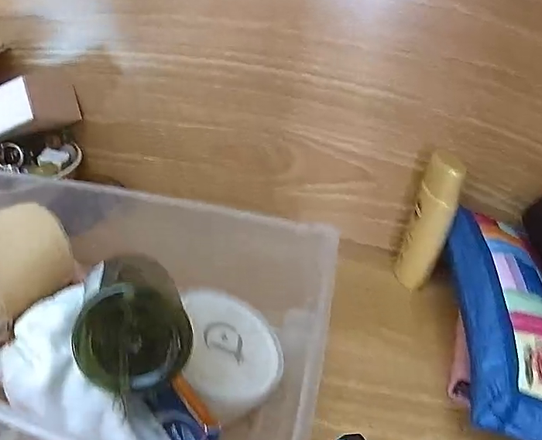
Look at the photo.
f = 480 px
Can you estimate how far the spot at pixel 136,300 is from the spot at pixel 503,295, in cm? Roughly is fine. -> 21 cm
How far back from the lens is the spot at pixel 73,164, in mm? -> 337 mm
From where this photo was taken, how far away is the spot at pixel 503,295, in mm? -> 259 mm
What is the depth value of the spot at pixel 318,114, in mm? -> 355 mm
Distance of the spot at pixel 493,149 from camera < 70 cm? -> yes
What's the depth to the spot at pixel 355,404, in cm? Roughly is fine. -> 25 cm
